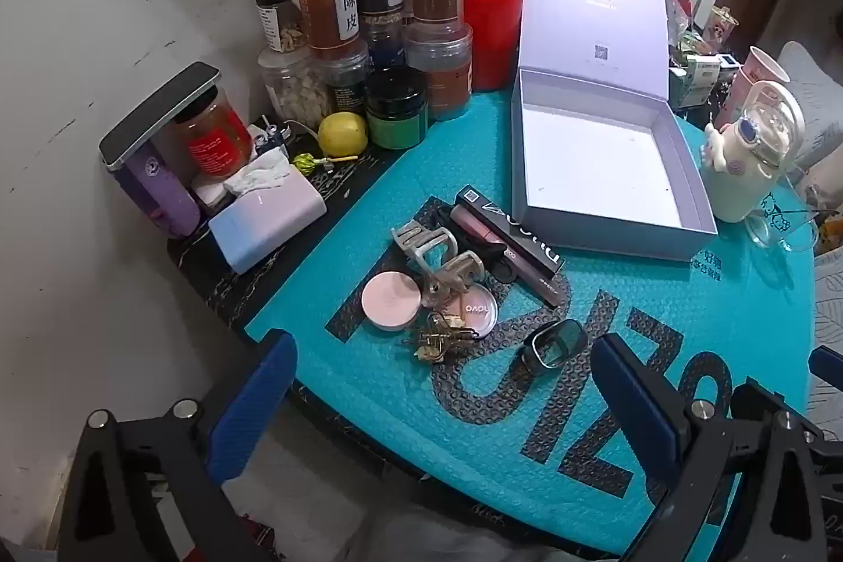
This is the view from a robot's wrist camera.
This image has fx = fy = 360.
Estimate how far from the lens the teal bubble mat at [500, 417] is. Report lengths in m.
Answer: About 0.261 meters
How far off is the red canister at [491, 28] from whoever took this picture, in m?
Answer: About 0.393 meters
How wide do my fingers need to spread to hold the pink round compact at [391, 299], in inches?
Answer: About 2.0 inches
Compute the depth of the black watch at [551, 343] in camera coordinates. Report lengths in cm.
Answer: About 29.5 centimeters
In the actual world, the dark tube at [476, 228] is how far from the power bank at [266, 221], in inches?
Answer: About 8.1 inches
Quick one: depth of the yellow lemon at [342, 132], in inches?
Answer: About 14.7 inches
